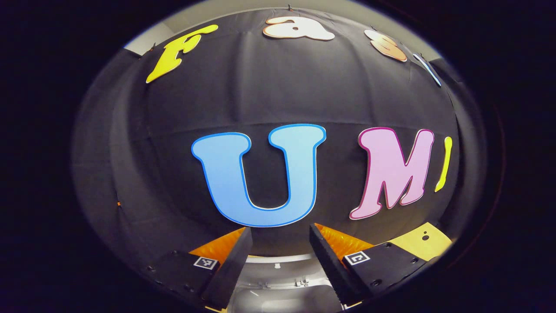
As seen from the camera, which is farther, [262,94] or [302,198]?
[302,198]

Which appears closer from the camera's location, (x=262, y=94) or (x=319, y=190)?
(x=262, y=94)

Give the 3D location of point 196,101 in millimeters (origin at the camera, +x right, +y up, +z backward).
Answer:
(-209, 166, -284)

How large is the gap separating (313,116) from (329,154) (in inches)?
4.03

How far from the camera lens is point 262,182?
31.9cm

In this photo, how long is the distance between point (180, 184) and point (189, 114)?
0.234 meters

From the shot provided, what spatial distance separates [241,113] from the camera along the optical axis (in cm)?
28.8

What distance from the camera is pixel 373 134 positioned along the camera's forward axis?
0.925ft

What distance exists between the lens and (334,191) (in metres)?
0.323

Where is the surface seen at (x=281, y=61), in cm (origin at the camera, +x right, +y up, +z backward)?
(0.7, 27.3, -26.5)

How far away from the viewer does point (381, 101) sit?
26.8 cm

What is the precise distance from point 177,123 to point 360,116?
47.6 centimetres

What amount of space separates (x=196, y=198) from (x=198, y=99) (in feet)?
1.030

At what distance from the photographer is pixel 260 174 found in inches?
12.39

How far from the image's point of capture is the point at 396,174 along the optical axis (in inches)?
11.69

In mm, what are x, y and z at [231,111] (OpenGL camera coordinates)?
(-108, 124, -288)

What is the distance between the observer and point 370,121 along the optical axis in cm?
28.0

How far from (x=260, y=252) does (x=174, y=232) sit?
37.6cm

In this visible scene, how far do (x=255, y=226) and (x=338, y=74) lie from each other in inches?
20.25

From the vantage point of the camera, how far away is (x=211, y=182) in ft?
1.056
